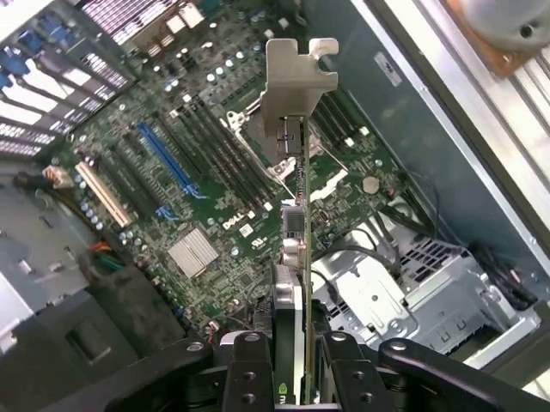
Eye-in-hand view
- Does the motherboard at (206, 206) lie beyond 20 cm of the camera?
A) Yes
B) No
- A) Yes
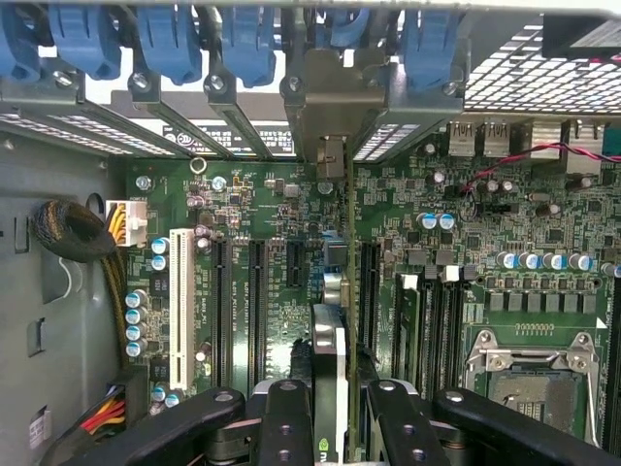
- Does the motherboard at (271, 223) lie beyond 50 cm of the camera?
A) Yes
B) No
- B) No
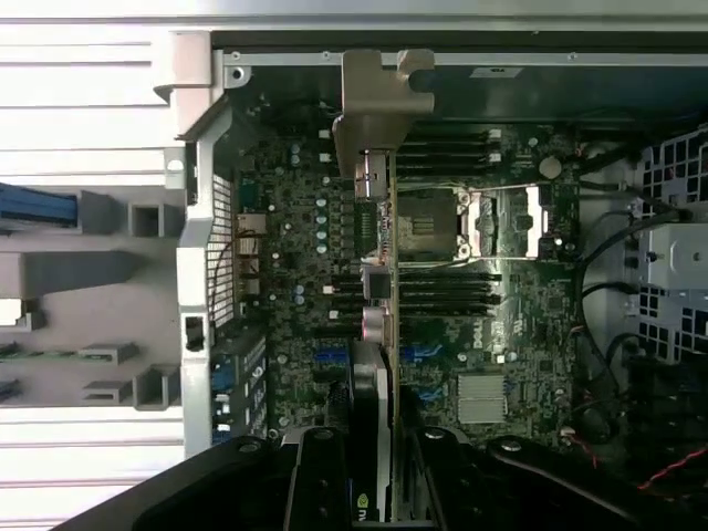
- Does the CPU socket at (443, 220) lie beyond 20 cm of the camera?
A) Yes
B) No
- A) Yes
